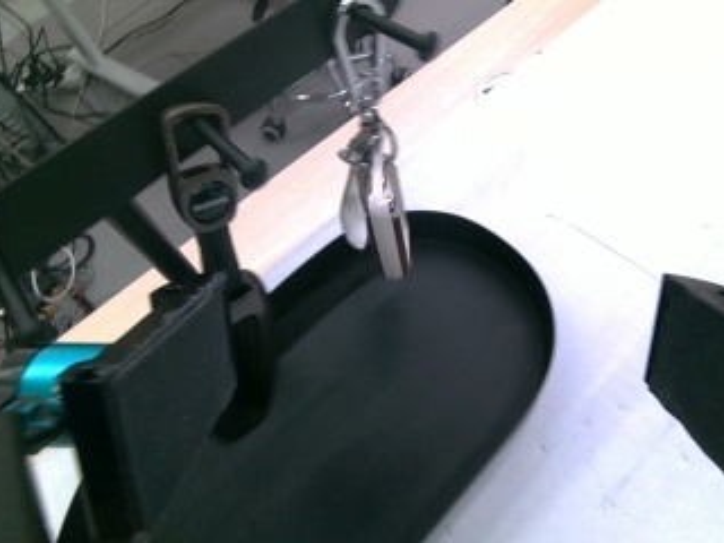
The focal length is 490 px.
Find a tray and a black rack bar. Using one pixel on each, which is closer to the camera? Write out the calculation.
Tray: pixel (478, 374), depth ≈ 28.6 cm
Black rack bar: pixel (82, 184), depth ≈ 14.0 cm
Compare the depths: 14.0 < 28.6
Closer: black rack bar
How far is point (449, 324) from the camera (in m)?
0.303
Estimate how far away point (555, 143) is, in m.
0.369
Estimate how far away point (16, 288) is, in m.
0.125
